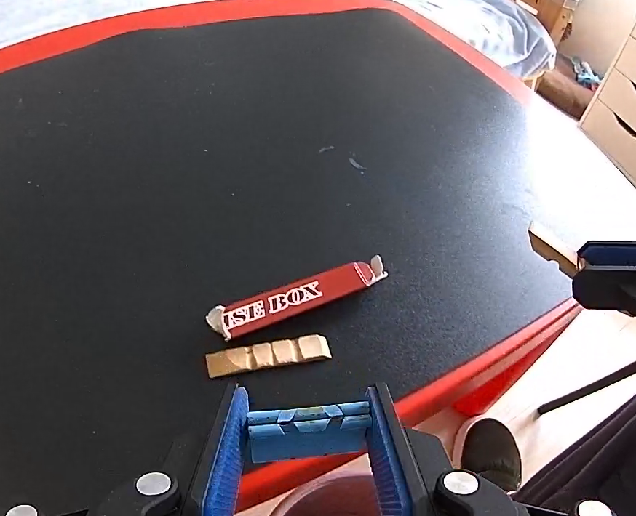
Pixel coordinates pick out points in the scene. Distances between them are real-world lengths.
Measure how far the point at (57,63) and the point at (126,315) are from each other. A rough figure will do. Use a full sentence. Between the point at (57,63) and the point at (126,315), the distance is 0.32m.
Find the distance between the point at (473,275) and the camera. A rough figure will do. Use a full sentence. Along the camera's viewing axis, the point at (473,275) is 0.27m out.
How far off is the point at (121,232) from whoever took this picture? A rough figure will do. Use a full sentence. The distance between the lens and the point at (121,232) is 0.25m.
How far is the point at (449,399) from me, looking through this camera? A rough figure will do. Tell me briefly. The point at (449,399) appears at a camera distance of 0.23m.
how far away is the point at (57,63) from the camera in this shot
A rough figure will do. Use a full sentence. From the viewpoint of this photo, the point at (57,63) is 0.37m away.
